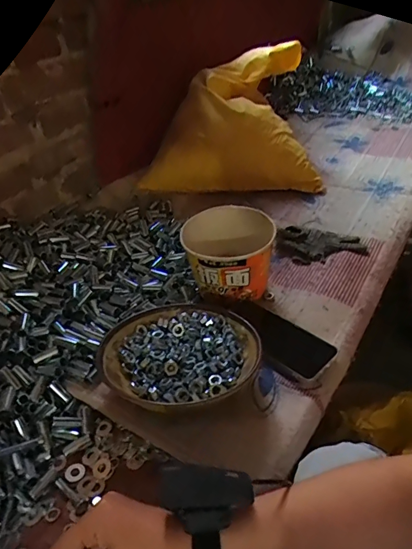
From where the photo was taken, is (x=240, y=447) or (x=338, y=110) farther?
(x=338, y=110)

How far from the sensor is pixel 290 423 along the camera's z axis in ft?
1.573

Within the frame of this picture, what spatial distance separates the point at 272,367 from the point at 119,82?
2.162ft

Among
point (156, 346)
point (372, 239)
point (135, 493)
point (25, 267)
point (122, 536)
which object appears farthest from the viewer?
point (372, 239)

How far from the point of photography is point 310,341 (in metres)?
0.585

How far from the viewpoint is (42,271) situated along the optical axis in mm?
653

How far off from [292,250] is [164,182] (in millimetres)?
415

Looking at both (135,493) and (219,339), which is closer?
(135,493)

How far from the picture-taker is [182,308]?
584mm

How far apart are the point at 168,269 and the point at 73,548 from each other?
46.4 centimetres

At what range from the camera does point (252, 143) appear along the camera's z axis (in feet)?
2.934

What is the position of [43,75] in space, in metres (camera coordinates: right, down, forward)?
(-0.301, -0.369, 0.777)

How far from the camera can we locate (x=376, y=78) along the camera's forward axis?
1.607m

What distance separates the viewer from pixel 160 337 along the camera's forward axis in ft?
1.798

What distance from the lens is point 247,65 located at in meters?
1.011

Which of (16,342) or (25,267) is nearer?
(16,342)

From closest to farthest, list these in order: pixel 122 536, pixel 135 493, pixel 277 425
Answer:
1. pixel 122 536
2. pixel 135 493
3. pixel 277 425

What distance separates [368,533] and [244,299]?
1.174ft

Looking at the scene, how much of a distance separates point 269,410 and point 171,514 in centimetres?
20.0

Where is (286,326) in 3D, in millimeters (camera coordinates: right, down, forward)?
(117, 75, 607)

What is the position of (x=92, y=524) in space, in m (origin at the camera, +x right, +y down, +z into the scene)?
(-0.085, 0.189, 0.317)

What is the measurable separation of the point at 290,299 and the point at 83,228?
0.390 metres

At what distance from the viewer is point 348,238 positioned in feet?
2.490
